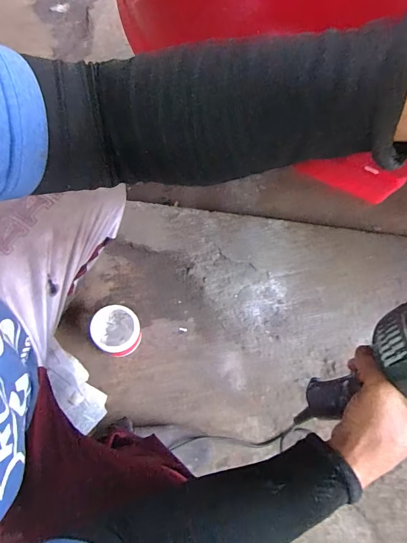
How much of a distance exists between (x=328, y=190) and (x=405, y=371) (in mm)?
1015

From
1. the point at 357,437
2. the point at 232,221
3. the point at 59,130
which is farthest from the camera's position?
the point at 232,221

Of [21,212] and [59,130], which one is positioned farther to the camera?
[21,212]

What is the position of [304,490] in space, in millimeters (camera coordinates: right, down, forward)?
(83, 180, 286)

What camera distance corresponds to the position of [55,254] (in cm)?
51.5

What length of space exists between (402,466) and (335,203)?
78.9cm

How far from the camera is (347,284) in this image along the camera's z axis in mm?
941

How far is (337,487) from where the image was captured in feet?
0.922

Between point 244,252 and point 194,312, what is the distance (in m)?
0.217

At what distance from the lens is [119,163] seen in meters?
0.268

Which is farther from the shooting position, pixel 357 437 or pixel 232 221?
pixel 232 221

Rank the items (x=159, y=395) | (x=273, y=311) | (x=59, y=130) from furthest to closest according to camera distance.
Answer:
1. (x=273, y=311)
2. (x=159, y=395)
3. (x=59, y=130)

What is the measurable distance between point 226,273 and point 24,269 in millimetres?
546

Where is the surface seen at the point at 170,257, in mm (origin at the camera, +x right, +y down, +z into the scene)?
(-88, -36, 945)

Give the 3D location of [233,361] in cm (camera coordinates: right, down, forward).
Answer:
(7.2, 22.1, 85.5)

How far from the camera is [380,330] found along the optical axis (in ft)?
1.037

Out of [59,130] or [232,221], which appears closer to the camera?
[59,130]

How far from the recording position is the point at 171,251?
0.953m

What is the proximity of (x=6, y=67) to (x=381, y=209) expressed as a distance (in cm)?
125.1

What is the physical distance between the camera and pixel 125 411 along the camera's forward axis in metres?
0.774

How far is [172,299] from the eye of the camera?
903 millimetres

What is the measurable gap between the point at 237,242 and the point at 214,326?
9.70 inches

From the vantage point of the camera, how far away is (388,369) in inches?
11.74
